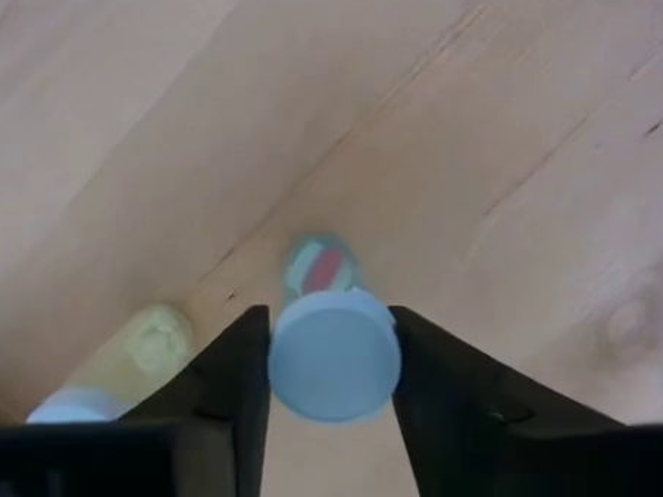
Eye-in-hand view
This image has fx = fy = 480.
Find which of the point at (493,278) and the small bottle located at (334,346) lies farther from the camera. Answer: point at (493,278)
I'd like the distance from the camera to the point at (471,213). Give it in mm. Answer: 149
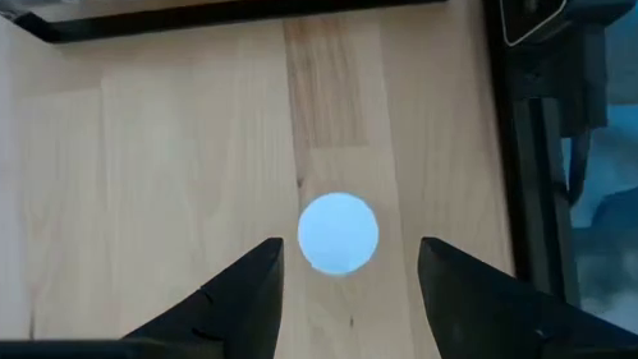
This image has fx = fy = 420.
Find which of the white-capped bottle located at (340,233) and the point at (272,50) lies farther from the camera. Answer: point at (272,50)
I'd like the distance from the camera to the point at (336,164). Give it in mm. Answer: 199
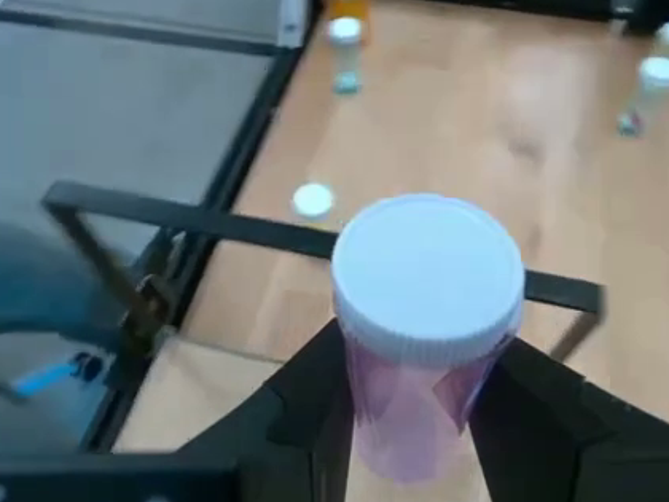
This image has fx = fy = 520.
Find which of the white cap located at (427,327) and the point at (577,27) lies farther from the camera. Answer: point at (577,27)
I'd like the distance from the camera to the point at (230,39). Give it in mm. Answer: 1761
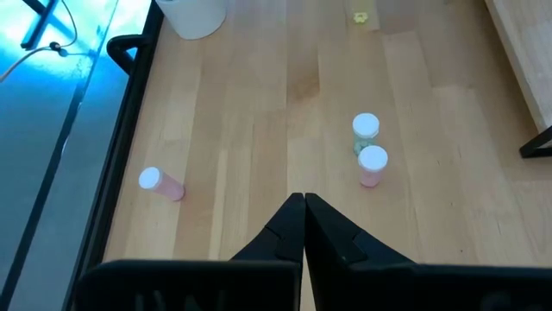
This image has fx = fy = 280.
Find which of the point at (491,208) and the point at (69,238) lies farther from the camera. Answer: point at (69,238)
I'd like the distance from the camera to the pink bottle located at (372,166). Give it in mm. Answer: 267
